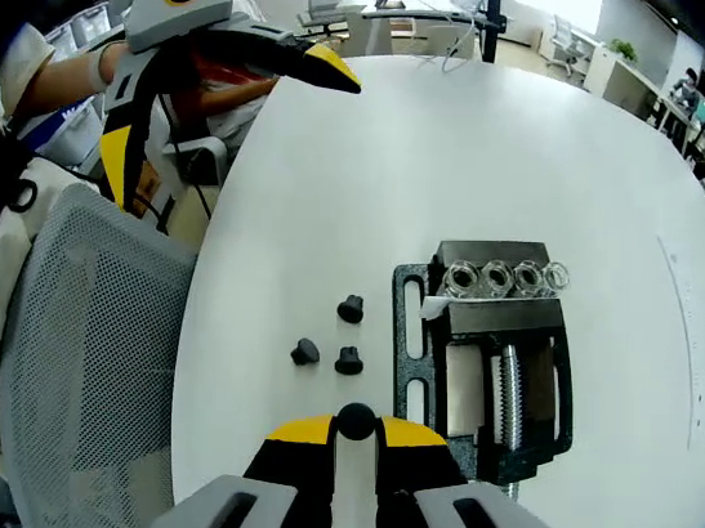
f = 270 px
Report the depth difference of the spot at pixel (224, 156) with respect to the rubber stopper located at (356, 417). about 63.7 centimeters
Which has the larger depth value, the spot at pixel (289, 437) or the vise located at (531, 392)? the vise located at (531, 392)
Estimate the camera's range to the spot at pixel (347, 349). about 17.9 centimeters
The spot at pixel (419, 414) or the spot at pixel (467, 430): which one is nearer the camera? the spot at pixel (467, 430)
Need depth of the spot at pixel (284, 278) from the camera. about 21.9 centimeters
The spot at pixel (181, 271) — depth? about 24.1 centimeters
